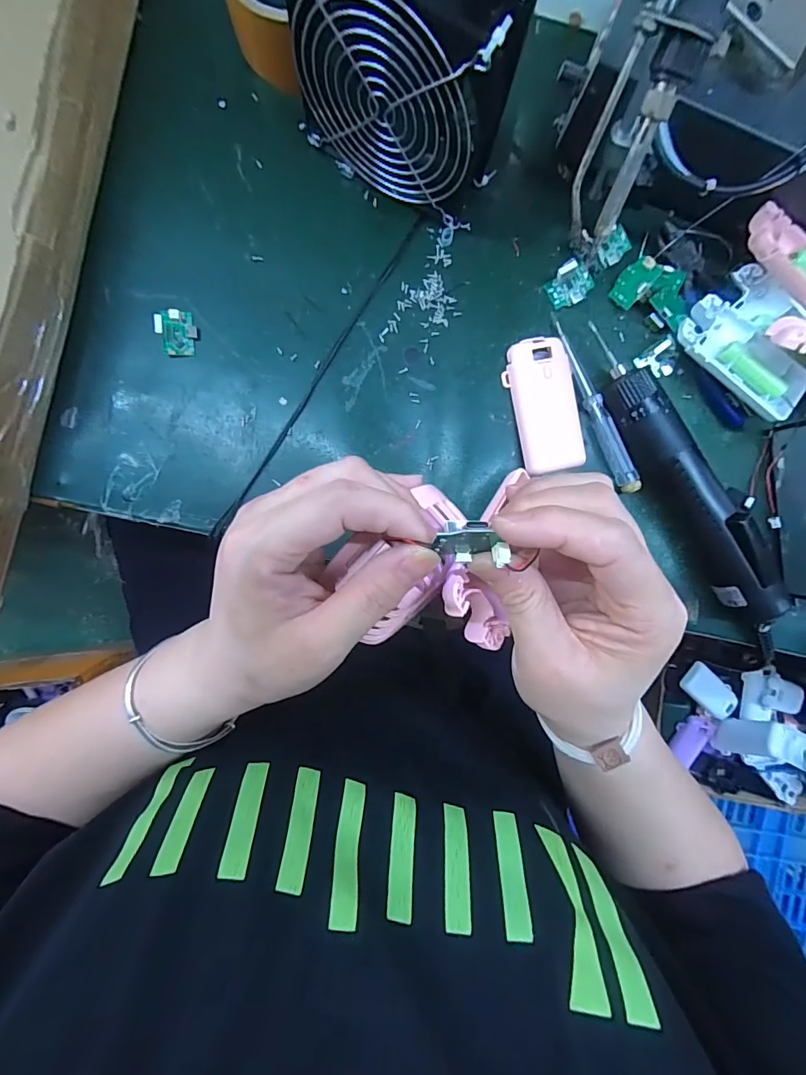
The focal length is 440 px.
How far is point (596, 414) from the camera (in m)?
0.318
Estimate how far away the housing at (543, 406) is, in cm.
31.9
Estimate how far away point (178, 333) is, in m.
0.306
